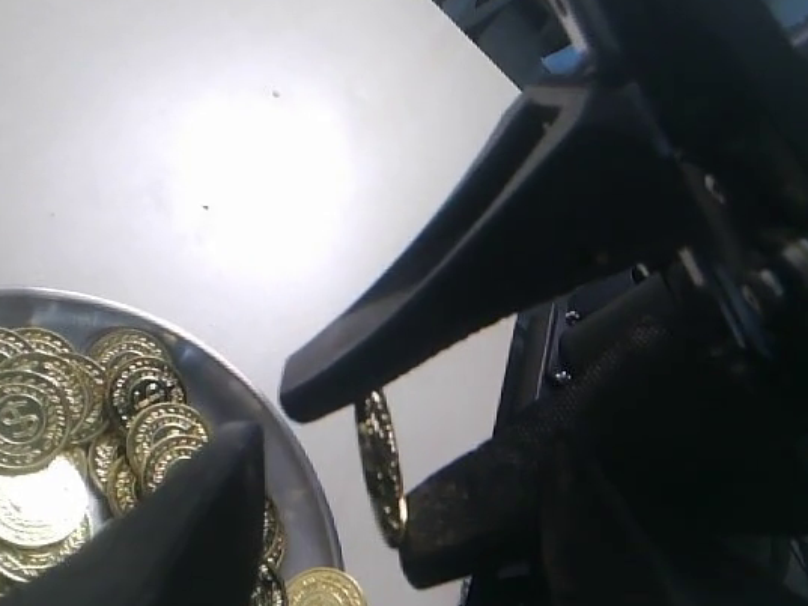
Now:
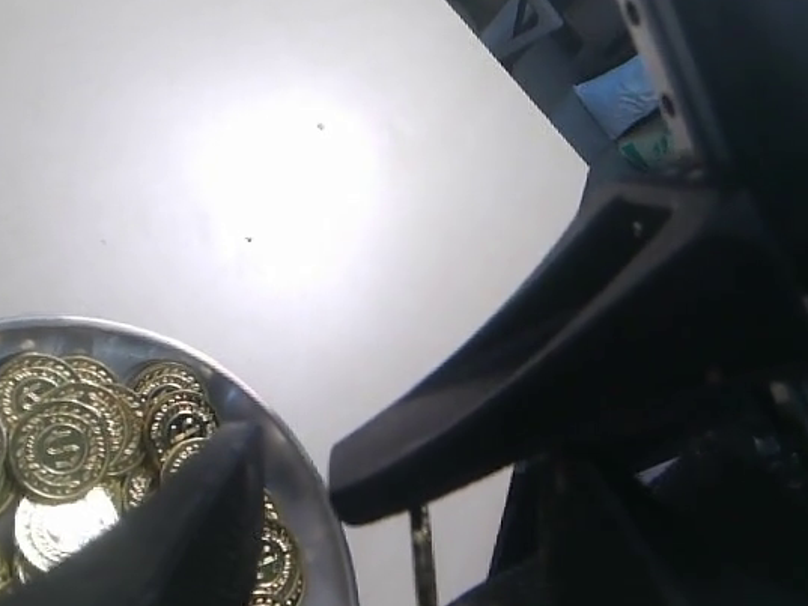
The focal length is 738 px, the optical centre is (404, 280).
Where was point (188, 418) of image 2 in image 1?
[152, 384]
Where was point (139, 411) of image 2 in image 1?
[99, 379]
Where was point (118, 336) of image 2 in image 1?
[73, 304]
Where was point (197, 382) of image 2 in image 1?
[159, 348]
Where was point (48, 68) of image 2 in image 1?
out of view
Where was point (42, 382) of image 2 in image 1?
out of view
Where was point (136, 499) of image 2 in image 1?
[102, 467]
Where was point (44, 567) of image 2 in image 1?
[7, 537]
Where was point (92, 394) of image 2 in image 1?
[47, 364]
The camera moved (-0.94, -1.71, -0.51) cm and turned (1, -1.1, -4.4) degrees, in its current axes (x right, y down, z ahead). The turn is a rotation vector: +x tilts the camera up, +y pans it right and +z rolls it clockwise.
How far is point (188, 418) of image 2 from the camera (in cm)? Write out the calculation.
Same point in image 1: (152, 384)
Lens distortion: small
Corrected for the turn = (152, 384) rotated by (-1, 1.1, 4.4) degrees = (159, 377)
Shift in y = 377 - 418 = -41 px
Pixels from centre = 377 - 280 = 97 px
Depth = (focal length * move down - pixels from centre * move ahead) / shift = (738 * (-1.71) - 97 * (-0.51)) / (-41) = (-1261.98 - (-49.47)) / (-41) = -1212.51 / (-41) = 29.6 cm
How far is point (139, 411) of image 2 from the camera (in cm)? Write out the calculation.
Same point in image 1: (99, 379)
Lens distortion: small
Corrected for the turn = (99, 379) rotated by (-1, 1.1, 4.4) degrees = (108, 368)
Shift in y = 368 - 411 = -43 px
Pixels from centre = 368 - 280 = 88 px
Depth = (focal length * move down - pixels from centre * move ahead) / shift = (738 * (-1.71) - 88 * (-0.51)) / (-43) = (-1261.98 - (-44.88)) / (-43) = -1217.1 / (-43) = 28.3 cm
